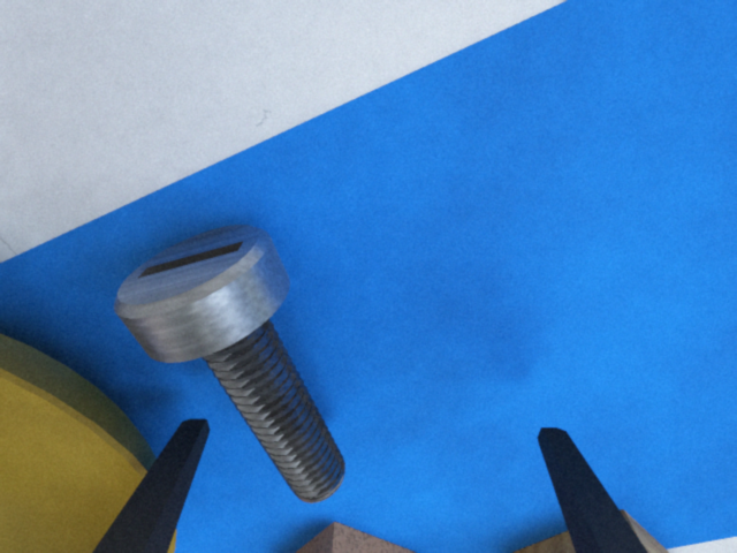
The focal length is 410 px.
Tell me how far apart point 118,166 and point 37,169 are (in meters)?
0.021

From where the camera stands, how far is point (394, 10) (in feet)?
0.285

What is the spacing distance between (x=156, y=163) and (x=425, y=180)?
0.069m

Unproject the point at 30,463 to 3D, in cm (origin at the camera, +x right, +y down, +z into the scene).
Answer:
(-13.4, 7.4, 16.2)

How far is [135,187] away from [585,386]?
0.511ft

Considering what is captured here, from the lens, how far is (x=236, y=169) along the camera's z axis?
10.4cm

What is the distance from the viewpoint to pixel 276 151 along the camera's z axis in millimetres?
102

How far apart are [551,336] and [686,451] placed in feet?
0.294

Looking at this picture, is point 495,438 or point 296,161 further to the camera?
point 495,438

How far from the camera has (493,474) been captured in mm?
171

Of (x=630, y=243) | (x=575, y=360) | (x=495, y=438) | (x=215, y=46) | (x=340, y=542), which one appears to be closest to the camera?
(x=215, y=46)

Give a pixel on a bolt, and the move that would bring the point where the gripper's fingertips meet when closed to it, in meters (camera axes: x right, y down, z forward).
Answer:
[247, 368], offset (-0.033, -0.024, -0.024)

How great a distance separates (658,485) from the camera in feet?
0.575

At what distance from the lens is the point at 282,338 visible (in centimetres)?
13.3

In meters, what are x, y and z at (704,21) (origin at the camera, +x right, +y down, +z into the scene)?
(0.072, -0.054, 0.087)

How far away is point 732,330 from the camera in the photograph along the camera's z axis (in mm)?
131

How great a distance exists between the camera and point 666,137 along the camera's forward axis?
0.100 m

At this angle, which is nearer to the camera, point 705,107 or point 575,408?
point 705,107
